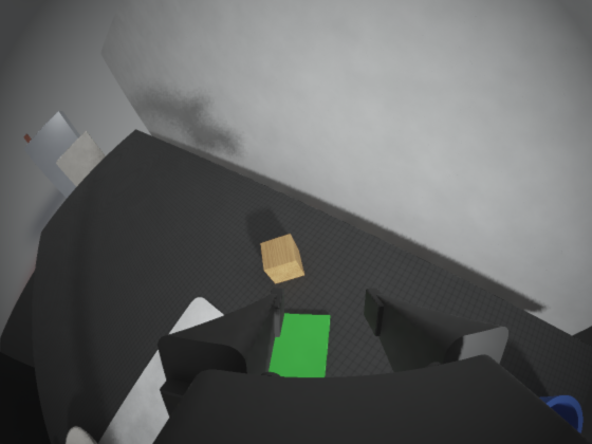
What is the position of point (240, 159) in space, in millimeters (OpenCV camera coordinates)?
(-145, -163, 616)

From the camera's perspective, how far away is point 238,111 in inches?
17.43

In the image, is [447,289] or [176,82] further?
[176,82]

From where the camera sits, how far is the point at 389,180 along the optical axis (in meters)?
0.318

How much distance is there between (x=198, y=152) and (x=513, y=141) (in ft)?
2.961

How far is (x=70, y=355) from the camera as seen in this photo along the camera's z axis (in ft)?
1.111

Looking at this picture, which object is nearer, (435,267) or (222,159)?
(435,267)

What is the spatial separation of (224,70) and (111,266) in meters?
0.499

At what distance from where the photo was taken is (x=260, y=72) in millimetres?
317

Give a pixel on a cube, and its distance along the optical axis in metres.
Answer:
(281, 259), 0.306 metres

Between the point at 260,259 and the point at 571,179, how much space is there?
405 mm

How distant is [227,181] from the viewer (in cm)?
51.7

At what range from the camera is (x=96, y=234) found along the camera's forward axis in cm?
58.5

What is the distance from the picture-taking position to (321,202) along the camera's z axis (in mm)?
500

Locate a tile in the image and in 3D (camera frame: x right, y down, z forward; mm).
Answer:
(301,346), at (6, 148, 268)

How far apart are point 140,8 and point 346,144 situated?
1.924ft

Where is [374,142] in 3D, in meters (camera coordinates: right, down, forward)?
(0.098, -0.100, 0.286)

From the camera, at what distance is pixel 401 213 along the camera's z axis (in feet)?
1.153

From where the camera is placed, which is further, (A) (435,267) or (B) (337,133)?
(B) (337,133)
